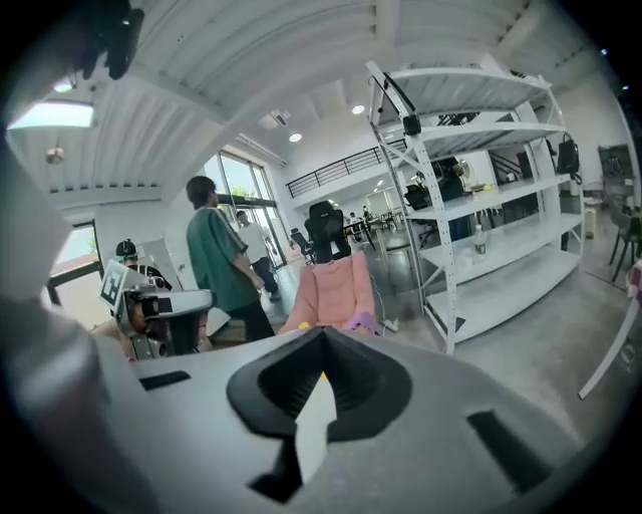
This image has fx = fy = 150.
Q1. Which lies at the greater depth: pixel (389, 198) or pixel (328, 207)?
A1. Pixel (389, 198).

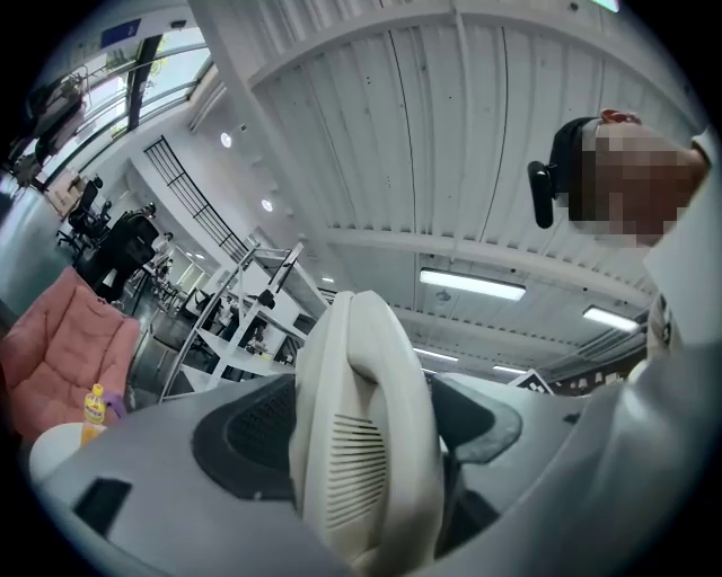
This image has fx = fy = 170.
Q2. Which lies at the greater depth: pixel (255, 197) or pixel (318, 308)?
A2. Pixel (255, 197).

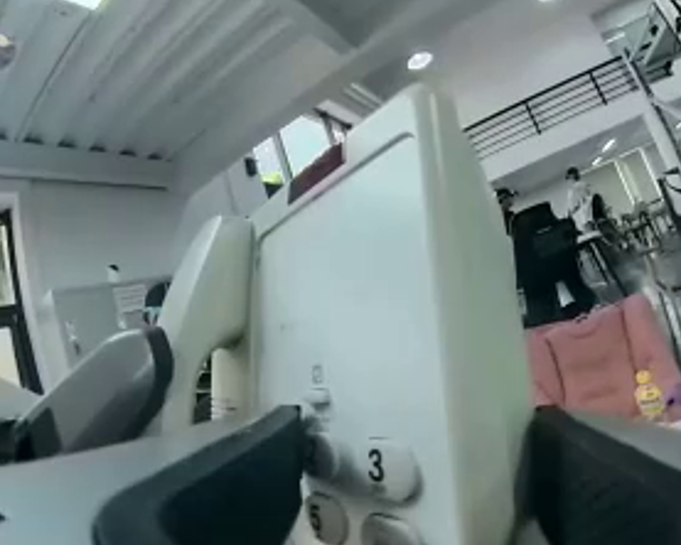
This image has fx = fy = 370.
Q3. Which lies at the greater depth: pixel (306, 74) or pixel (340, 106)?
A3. Pixel (340, 106).

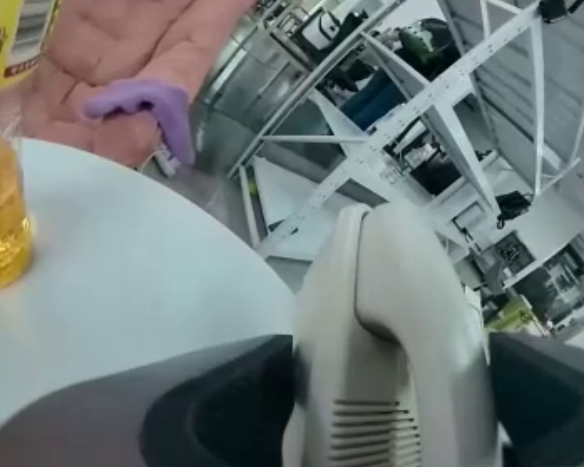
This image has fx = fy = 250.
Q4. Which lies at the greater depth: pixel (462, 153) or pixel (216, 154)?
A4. Pixel (216, 154).

